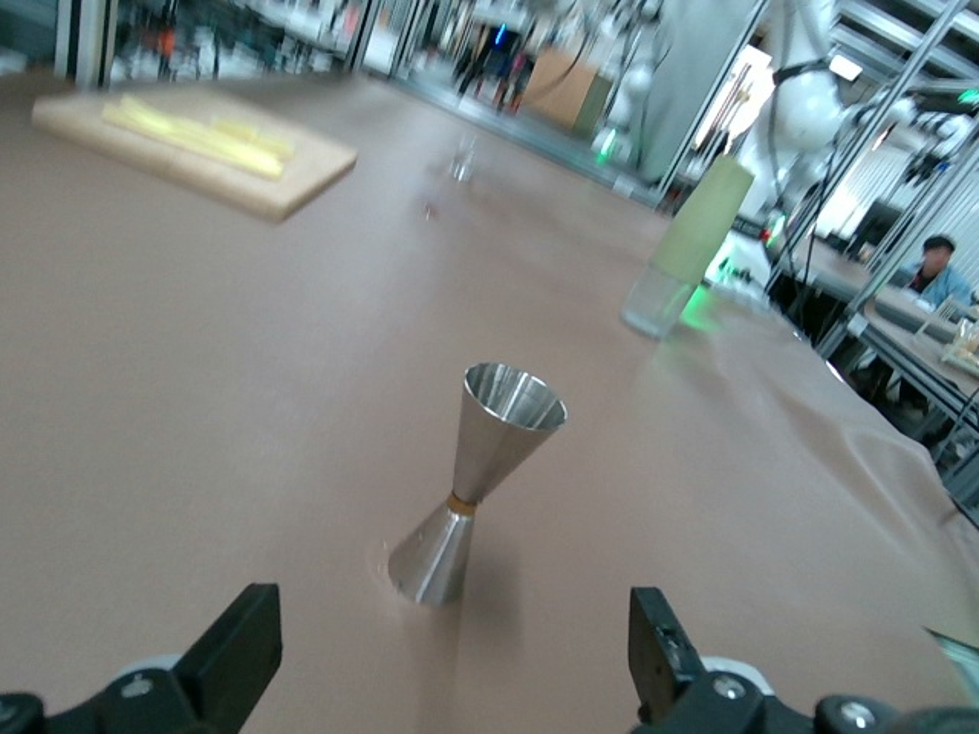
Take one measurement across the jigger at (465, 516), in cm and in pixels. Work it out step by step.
Physical size ~ 12.4 cm
Edges: (429, 605), (525, 372)
Size in pixels = sqrt((525 - 429)**2 + (605 - 372)**2) = 252 px
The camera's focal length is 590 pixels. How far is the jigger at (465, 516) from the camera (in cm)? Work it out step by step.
Distance = focal length * physical size / size in pixels = 590 * 12.4 / 252 = 29.0 cm
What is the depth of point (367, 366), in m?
0.44
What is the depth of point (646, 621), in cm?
13.1
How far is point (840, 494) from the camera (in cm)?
60.6
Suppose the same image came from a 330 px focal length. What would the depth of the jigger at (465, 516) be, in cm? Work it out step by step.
Distance = focal length * physical size / size in pixels = 330 * 12.4 / 252 = 16.2 cm
